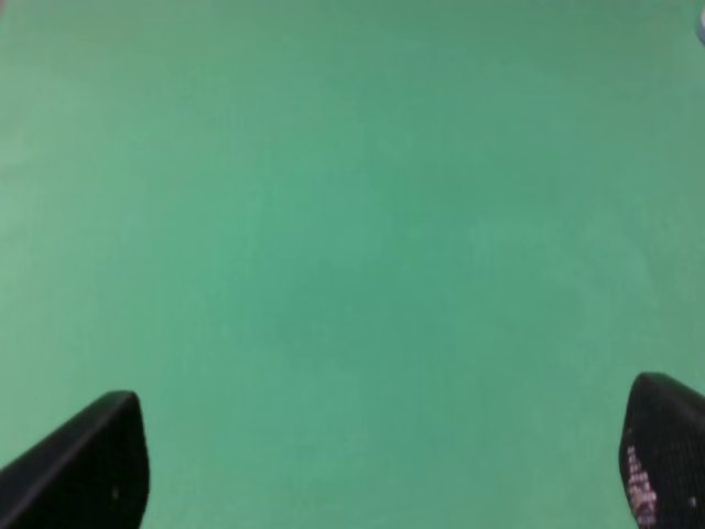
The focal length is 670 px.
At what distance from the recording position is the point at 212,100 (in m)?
0.478

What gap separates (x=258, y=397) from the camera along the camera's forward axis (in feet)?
1.185

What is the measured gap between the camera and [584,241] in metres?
0.420

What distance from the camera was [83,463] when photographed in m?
0.090

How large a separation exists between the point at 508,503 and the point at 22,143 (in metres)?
0.377

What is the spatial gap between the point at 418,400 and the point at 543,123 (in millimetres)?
226

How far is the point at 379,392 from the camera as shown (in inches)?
14.32

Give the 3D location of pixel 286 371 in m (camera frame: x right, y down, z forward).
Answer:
(-0.036, 0.061, 0.369)

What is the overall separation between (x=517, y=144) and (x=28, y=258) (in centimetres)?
32.2

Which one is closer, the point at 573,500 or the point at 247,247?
the point at 573,500

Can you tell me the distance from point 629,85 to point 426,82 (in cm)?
14.8

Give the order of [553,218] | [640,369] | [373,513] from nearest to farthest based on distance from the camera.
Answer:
[373,513], [640,369], [553,218]

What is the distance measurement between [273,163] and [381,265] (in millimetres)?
106

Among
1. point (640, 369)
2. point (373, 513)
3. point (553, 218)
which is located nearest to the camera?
point (373, 513)

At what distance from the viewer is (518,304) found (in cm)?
39.5

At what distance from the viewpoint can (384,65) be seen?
501 millimetres

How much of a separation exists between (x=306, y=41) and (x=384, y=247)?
195 mm

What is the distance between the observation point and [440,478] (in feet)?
1.116

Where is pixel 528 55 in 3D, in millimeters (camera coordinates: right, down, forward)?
(133, -155, 509)

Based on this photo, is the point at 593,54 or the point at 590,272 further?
the point at 593,54

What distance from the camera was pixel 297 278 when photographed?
401 millimetres

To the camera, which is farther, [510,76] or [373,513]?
[510,76]

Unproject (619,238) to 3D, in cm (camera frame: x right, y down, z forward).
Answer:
(16.7, -1.4, 42.2)
